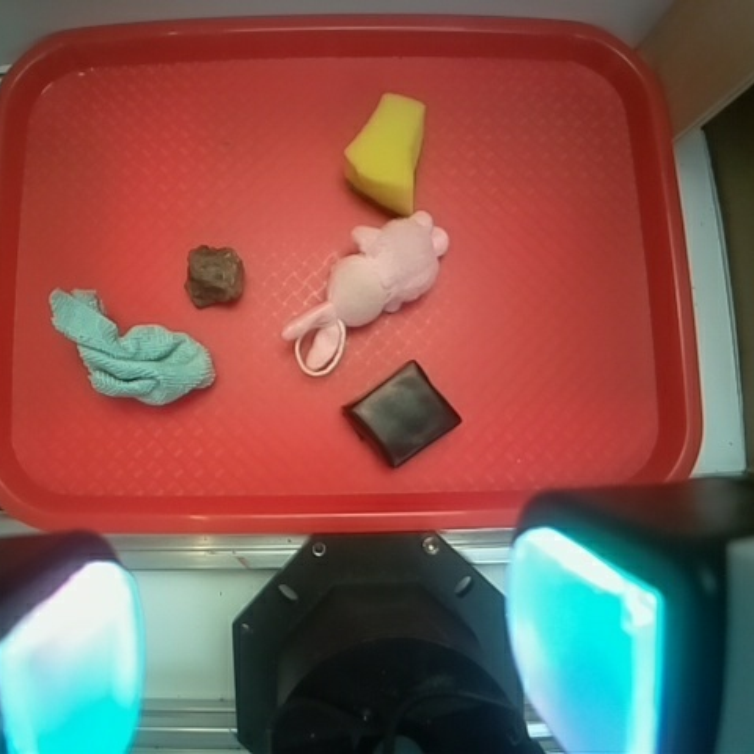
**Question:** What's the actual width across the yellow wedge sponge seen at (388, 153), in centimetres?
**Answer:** Approximately 3.8 cm.

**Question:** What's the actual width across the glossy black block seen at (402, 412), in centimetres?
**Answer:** Approximately 4.5 cm.

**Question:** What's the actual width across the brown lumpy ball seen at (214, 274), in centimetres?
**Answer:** Approximately 2.9 cm.

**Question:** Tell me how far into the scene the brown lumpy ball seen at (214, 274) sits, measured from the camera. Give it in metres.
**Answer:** The depth is 0.268 m.

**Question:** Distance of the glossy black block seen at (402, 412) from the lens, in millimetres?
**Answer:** 271 mm or so.

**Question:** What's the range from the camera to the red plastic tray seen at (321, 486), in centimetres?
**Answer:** The red plastic tray seen at (321, 486) sits about 28.7 cm away.

